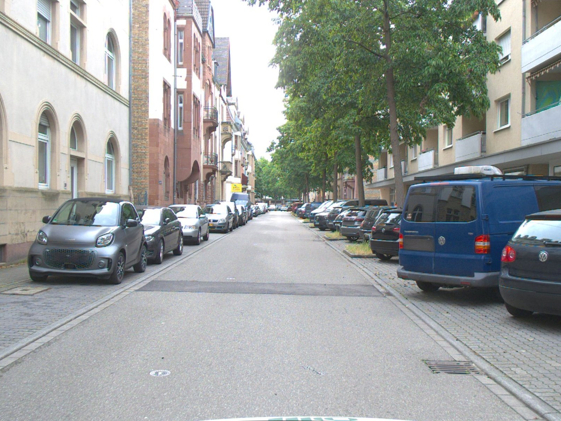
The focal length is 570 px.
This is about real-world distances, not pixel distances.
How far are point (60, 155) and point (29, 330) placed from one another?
10205mm

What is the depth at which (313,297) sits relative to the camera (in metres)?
9.66

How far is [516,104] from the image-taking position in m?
23.9

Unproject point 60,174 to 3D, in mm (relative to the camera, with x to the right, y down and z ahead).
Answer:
(-6186, -967, 15967)

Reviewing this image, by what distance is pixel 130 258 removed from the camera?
1135 centimetres

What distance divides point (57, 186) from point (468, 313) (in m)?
11.8

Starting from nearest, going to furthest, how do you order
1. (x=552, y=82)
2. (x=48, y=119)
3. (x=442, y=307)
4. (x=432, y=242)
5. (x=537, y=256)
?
(x=537, y=256) → (x=442, y=307) → (x=432, y=242) → (x=48, y=119) → (x=552, y=82)

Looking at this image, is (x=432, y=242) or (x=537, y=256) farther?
(x=432, y=242)

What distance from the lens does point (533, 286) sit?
23.6 ft

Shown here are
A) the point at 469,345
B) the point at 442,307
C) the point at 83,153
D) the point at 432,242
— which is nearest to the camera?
the point at 469,345

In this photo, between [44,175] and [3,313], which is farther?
[44,175]

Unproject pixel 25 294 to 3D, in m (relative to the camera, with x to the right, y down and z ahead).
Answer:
(-4.12, 1.29, 9.19)

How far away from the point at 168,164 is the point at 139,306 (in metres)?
23.9

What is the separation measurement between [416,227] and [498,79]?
19.0m

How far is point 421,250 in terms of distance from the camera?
9535 millimetres

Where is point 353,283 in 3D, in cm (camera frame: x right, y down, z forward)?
(146, 140, 1135)

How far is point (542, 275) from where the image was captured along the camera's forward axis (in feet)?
23.5

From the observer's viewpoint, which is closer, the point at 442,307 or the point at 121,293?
the point at 442,307

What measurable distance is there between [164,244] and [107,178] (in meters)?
7.65

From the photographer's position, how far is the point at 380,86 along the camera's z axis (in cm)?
2167

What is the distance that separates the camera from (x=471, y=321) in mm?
7715

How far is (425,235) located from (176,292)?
4336 mm

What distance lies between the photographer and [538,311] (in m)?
7.98
